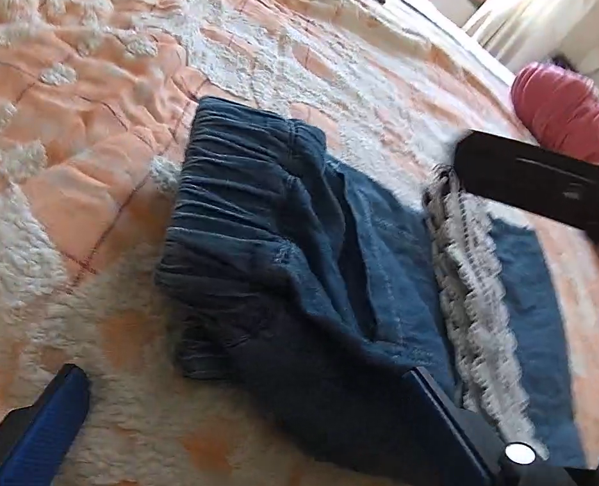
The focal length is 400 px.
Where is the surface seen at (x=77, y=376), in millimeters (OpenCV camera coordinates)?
(-61, 37, 92)

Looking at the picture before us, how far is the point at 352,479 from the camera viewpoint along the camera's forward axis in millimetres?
135

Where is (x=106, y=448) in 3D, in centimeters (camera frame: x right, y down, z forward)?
(-5.5, 6.0, 9.4)

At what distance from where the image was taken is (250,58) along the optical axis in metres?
0.30

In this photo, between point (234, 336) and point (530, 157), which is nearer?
point (530, 157)

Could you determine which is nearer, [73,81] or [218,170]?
[218,170]

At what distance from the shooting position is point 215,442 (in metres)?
0.12

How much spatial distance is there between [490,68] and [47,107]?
5.126 feet

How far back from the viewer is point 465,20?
252.0 cm

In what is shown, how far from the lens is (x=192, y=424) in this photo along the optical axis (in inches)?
4.55

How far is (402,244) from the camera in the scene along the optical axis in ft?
0.74

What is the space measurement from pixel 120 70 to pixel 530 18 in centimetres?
333.6

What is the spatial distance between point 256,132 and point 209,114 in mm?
19

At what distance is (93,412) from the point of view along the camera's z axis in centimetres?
9.7

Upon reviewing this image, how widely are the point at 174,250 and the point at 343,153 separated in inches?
7.86

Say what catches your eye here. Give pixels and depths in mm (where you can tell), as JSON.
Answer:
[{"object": "blue denim pants", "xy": [301, 282], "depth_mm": 115}, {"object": "pink bolster", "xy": [582, 123]}]

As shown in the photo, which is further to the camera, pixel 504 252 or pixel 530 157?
pixel 504 252

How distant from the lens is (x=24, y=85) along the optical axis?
0.470 ft
